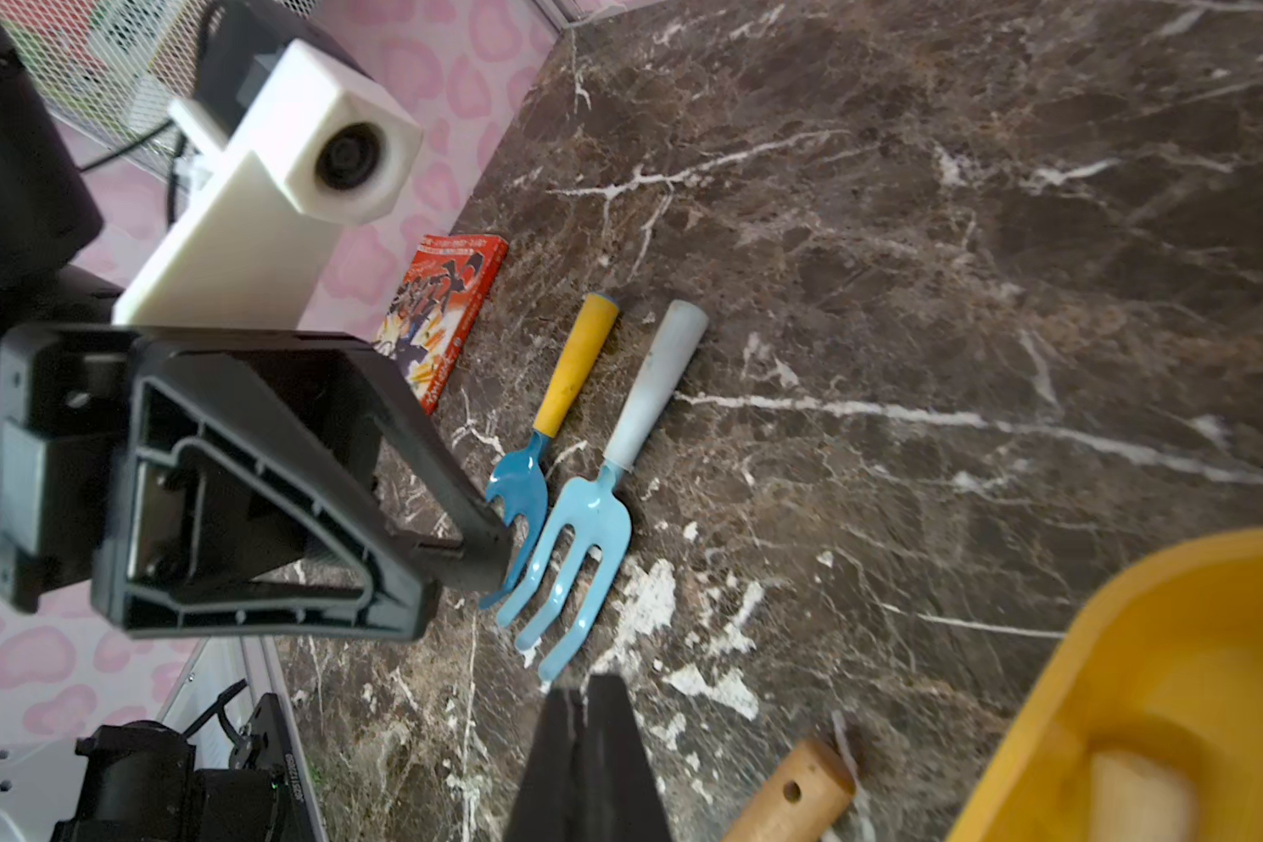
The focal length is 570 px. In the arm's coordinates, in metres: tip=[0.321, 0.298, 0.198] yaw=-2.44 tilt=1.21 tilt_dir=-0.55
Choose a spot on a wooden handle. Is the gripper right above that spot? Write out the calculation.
Wooden handle: at (808, 791)
Going straight down, the gripper lands at: (907, 794)
Offset right in the image ≈ -0.027 m
Offset up in the image ≈ 0.001 m
Image right, in the arm's axes = (cos(yaw), sin(yaw)) = (cos(-2.44), sin(-2.44)) = (-0.764, -0.645)
Image up, in the arm's axes = (-sin(yaw), cos(yaw)) = (0.645, -0.764)
Move = offset right · image right + offset up · image up = -0.027 · (-0.764, -0.645) + 0.001 · (0.645, -0.764) = (0.021, 0.017) m
New position = tip + move = (0.321, 0.298) + (0.021, 0.017) = (0.342, 0.315) m
Length of the move = √(0.021² + 0.017²) = 0.027 m
Lined up (within 0.02 m)? 0.027 ≥ 0.02, so no
